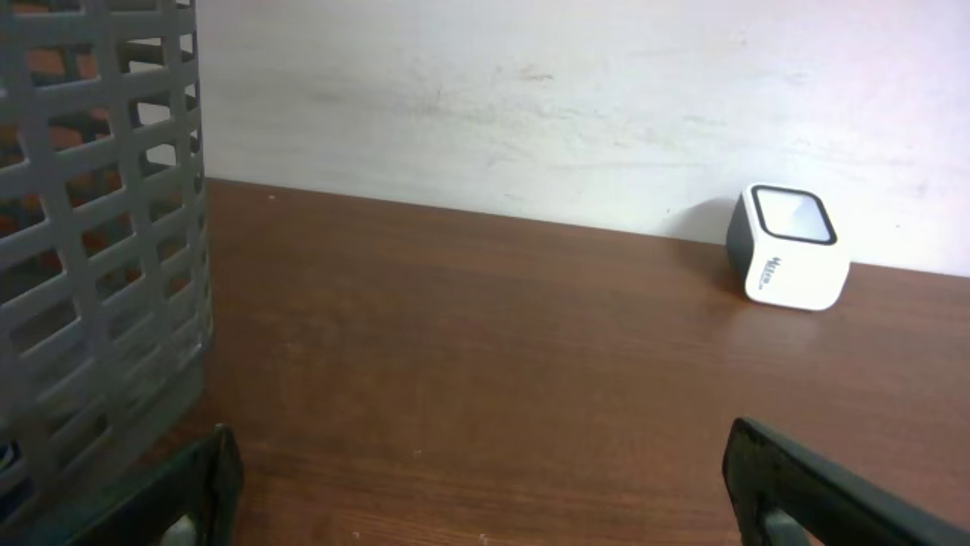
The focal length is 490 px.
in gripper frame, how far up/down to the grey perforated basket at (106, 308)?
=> 3.3 cm down
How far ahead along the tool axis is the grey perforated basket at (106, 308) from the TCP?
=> around 11.0 cm
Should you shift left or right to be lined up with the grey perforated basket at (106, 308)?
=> left
